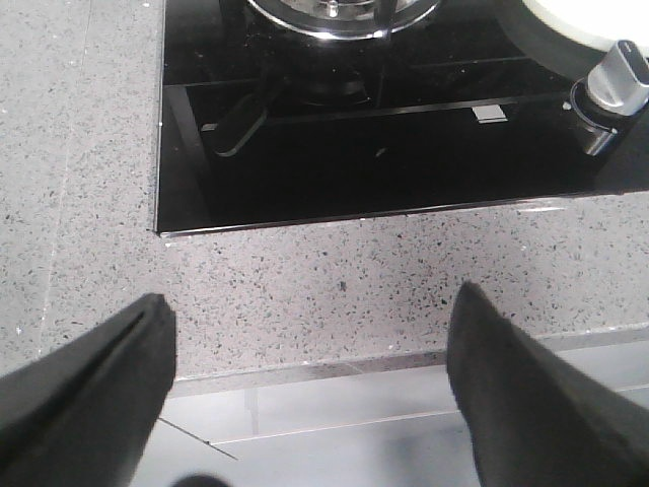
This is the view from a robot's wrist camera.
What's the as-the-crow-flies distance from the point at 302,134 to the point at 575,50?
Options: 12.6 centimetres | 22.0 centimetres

22.0 centimetres

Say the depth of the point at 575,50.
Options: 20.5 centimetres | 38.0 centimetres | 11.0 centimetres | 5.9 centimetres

38.0 centimetres

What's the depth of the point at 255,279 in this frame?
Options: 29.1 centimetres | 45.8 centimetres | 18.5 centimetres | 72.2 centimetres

29.1 centimetres

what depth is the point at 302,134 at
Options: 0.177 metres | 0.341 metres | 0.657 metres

0.341 metres

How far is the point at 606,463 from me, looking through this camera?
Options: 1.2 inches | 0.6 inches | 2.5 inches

2.5 inches

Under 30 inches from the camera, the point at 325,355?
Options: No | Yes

Yes

